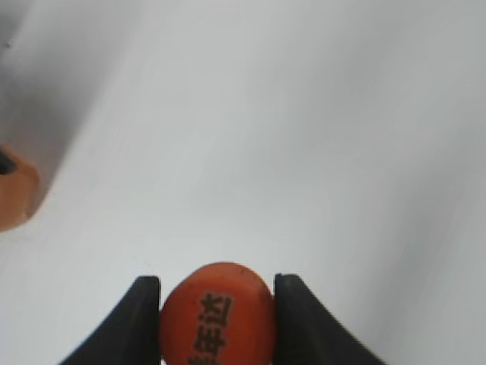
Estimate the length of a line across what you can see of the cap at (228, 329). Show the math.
True size ≈ 2.6 cm
Edges: (160, 329), (274, 329)
Apparent size = 274 − 160 = 114 px
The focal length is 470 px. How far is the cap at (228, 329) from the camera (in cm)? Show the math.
Depth = focal length × true size ÷ apparent size = 470 × 2.6 ÷ 114 = 10.7 cm
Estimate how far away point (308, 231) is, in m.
0.318
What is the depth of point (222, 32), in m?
0.314
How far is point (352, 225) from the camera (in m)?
0.316
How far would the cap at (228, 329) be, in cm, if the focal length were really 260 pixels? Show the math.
Depth = focal length × true size ÷ apparent size = 260 × 2.6 ÷ 114 = 5.9 cm
